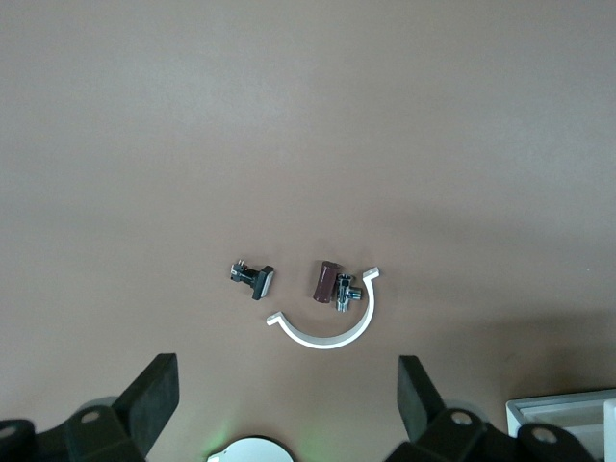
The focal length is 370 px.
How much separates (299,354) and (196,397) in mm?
211

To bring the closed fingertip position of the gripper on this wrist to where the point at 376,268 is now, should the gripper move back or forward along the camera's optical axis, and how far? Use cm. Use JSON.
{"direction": "forward", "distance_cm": 42.6}

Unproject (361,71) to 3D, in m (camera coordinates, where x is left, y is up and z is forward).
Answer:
(-0.072, 0.234, 0.531)

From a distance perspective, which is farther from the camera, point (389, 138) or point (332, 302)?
point (332, 302)

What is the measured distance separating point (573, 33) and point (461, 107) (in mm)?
169

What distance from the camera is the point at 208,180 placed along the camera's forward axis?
582mm

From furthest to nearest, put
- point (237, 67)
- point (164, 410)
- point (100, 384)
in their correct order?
point (100, 384)
point (237, 67)
point (164, 410)

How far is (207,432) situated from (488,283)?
56.3cm

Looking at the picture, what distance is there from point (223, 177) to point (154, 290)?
0.230 meters

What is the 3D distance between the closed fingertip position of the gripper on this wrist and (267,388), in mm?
539

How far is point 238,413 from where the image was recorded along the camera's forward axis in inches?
26.48

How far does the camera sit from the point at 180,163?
0.579 meters

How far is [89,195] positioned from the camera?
0.601 m

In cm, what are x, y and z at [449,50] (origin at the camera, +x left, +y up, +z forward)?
(-19.4, 25.8, 51.7)

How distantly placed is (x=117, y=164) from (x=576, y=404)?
2.732ft

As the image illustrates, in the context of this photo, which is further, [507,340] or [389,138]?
[507,340]

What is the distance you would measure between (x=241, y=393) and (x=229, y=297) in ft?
0.595

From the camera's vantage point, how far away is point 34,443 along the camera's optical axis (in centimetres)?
10.0

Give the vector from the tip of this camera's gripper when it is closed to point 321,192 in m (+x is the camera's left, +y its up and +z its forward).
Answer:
(-0.027, 0.127, 0.410)

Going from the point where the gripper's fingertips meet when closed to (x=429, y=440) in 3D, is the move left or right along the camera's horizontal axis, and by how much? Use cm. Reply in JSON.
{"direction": "right", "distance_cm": 4.1}

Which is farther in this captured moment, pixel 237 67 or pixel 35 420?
pixel 35 420

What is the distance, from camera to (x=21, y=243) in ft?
2.057

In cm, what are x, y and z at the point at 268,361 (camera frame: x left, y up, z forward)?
(7.4, -21.9, 64.5)

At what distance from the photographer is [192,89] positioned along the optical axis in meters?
0.553

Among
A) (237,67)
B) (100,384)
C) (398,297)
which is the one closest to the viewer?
(237,67)

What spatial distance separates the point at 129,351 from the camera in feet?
2.163

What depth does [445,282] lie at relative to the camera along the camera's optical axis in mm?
592
